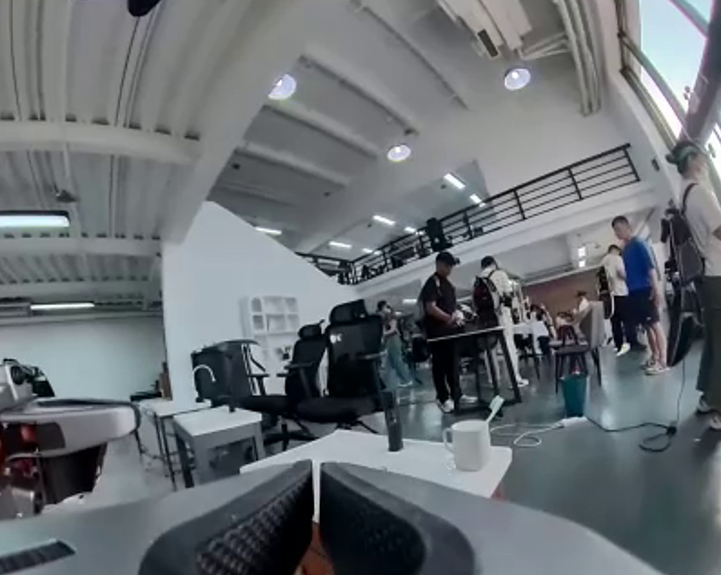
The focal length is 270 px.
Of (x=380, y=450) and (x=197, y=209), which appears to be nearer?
(x=380, y=450)

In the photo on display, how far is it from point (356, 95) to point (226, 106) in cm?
533.2

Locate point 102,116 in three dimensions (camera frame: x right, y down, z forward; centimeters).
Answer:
(-182.1, -135.4, 134.7)

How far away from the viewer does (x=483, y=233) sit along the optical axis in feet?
21.332

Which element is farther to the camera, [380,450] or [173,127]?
[173,127]

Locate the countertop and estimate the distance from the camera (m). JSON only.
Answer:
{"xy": [355, 452], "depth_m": 0.745}

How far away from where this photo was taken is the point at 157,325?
4.481m

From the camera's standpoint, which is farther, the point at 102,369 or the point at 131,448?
the point at 102,369

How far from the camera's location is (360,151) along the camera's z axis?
7.510 m

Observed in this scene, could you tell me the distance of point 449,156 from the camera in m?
6.957

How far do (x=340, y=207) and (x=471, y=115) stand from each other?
186.07 inches

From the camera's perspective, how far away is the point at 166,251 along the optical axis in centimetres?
283.8

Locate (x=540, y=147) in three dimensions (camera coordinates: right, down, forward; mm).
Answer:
(4119, -3228, 5529)

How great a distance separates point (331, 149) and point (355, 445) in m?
7.740

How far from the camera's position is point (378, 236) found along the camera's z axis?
10060mm

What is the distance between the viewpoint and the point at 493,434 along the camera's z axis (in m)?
1.821

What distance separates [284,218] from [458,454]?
935.2 centimetres

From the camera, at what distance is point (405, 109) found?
638.1cm
